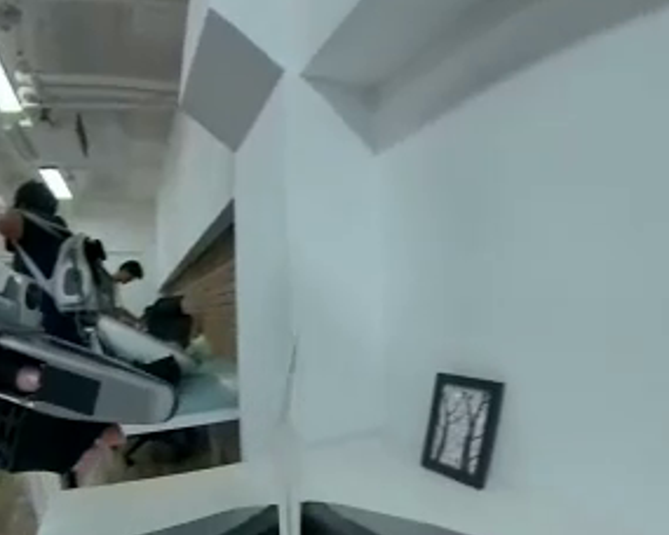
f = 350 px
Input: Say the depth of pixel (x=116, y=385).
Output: I'd estimate 6.3 inches.
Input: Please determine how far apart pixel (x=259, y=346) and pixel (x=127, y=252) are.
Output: Somewhere around 173.4 inches.
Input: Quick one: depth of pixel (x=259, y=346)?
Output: Its depth is about 30.2 inches.
